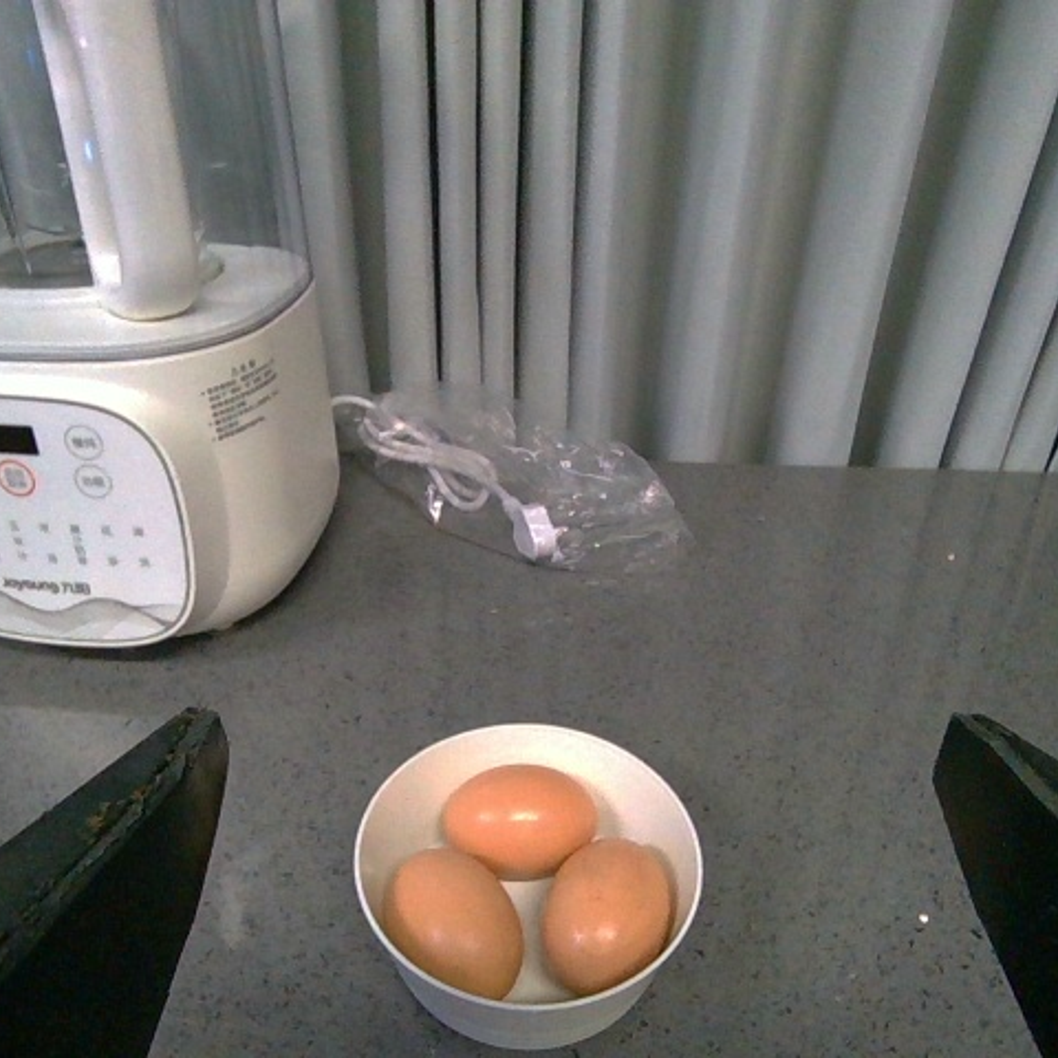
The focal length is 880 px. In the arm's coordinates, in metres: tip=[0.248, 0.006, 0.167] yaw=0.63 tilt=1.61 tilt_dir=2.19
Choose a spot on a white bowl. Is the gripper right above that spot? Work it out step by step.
White bowl: pixel (541, 1015)
Going straight down, the gripper lands: below the image
Error right in the image ≈ 0.002 m
Error up in the image ≈ 0.084 m
Image right, in the arm's axes = (cos(yaw), sin(yaw)) = (cos(0.63), sin(0.63)) = (0.808, 0.589)
Image up, in the arm's axes = (-sin(yaw), cos(yaw)) = (-0.589, 0.808)
Move = error right · image right + error up · image up = 0.002 · (0.808, 0.589) + 0.084 · (-0.589, 0.808) = (-0.048, 0.069) m
Target = tip + move = (0.248, 0.006) + (-0.048, 0.069) = (0.200, 0.075) m
Length of the move = √((-0.048)² + 0.069²) = 0.084 m
Lined up (within 0.02 m)? 0.084 ≥ 0.02, so no
